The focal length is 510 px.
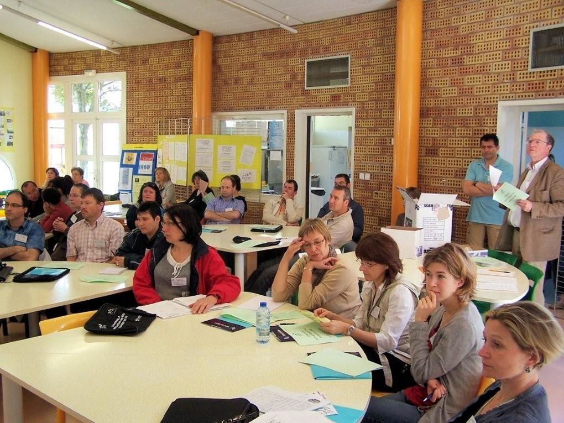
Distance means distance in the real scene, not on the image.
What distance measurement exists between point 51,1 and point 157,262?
6955 millimetres

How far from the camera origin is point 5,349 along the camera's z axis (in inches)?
88.3

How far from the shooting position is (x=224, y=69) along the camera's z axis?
8867 mm

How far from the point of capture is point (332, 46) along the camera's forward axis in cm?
755

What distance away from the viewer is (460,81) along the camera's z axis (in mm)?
6387

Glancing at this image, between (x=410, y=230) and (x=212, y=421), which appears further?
(x=410, y=230)

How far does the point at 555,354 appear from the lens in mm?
1562

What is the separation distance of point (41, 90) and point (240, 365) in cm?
1087

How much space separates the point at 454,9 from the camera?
6320 millimetres

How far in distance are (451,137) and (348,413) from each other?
541 cm

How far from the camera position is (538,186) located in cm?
443

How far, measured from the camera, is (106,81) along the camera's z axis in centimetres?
1053

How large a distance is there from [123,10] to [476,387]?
8.17m

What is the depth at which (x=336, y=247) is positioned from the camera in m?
5.11

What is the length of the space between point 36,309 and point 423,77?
217 inches

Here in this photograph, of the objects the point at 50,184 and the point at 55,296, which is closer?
the point at 55,296

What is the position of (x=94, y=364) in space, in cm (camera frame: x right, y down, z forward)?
(-78, 64, 211)

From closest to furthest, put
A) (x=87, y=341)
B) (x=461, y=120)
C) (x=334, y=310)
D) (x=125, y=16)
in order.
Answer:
(x=87, y=341) < (x=334, y=310) < (x=461, y=120) < (x=125, y=16)

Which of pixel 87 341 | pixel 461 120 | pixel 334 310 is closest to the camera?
pixel 87 341

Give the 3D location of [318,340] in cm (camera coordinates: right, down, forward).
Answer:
(17, 61, 240)

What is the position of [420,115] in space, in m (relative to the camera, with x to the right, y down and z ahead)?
(1.84, -1.27, 6.74)

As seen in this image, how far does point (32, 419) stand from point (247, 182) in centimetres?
565

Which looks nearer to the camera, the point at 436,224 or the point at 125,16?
the point at 436,224
